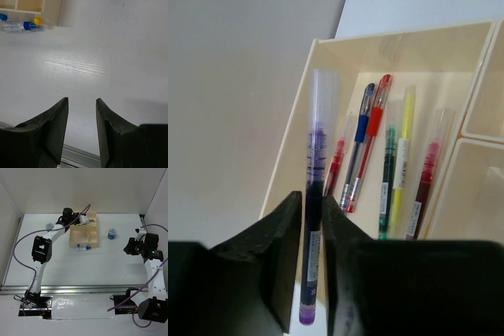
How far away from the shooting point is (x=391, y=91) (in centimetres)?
28.7

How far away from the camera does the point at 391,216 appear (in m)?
0.257

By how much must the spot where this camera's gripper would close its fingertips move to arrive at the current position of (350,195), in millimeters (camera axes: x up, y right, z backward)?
(-11, 29, -143)

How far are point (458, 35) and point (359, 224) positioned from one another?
18.4 centimetres

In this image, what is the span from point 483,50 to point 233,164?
0.836 feet

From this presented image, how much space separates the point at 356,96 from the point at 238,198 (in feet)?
0.599

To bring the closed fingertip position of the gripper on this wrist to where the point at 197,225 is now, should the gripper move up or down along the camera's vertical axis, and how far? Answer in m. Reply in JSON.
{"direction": "down", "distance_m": 0.045}

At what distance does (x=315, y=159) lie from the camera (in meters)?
0.133

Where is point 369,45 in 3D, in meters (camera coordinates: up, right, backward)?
(0.109, 0.029, -0.245)

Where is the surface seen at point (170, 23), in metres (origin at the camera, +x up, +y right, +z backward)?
(0.125, -0.144, -0.231)

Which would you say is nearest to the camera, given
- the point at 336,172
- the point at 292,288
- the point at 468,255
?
the point at 468,255

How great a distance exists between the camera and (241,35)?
0.914ft

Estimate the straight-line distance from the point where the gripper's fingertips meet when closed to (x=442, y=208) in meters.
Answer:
0.083

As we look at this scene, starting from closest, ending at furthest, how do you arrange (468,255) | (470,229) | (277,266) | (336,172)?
(468,255) → (277,266) → (470,229) → (336,172)

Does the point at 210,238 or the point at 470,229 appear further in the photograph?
the point at 210,238

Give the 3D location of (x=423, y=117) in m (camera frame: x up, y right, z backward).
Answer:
(0.047, 0.080, -0.259)

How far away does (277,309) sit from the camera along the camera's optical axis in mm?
76

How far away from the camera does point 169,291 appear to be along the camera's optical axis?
0.030 metres

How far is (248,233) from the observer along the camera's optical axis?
8.9 centimetres

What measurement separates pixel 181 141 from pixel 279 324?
0.767 feet

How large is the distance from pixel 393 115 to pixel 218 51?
185mm

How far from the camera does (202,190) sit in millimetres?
285

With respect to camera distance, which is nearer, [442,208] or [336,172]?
[442,208]

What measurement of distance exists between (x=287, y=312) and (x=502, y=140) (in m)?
0.140

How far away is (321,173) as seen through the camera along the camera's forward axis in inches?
5.32

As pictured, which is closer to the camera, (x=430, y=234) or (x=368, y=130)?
(x=430, y=234)

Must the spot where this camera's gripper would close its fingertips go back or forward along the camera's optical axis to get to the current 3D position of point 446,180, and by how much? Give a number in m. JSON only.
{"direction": "forward", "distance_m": 0.020}
